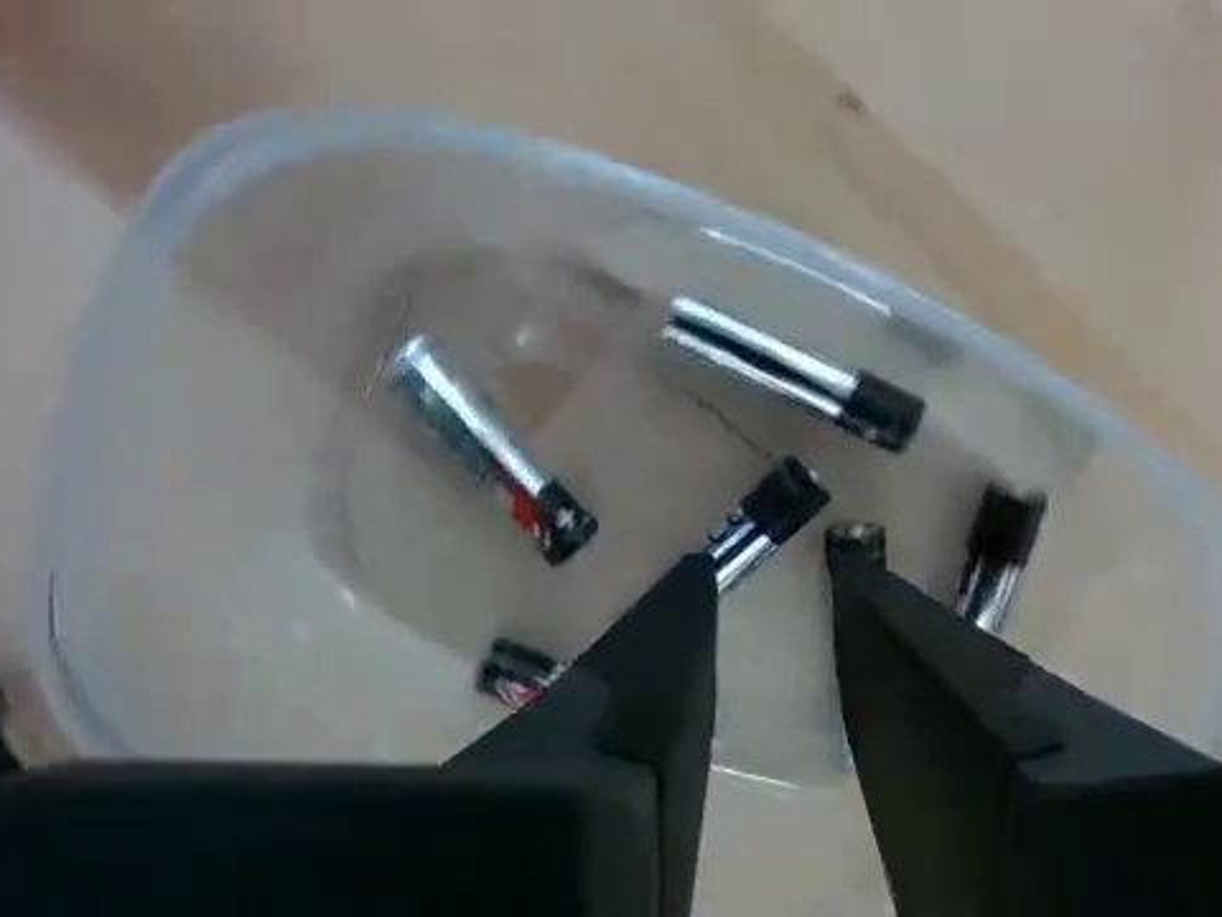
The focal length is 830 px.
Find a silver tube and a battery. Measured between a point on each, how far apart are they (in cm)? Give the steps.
Silver tube: pixel (836, 383), depth: about 13.6 cm
Battery: pixel (456, 416), depth: about 13.8 cm
Difference across the image: about 6.3 cm
Depth difference = 13.8 - 13.6 = 0.2 cm
Straight-line distance = sqrt(difference across the image^2 + depth difference^2) = sqrt(6.3^2 + 0.2^2) = 6.3 cm
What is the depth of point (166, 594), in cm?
15.1
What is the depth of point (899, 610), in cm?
8.8
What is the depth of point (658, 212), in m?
0.133
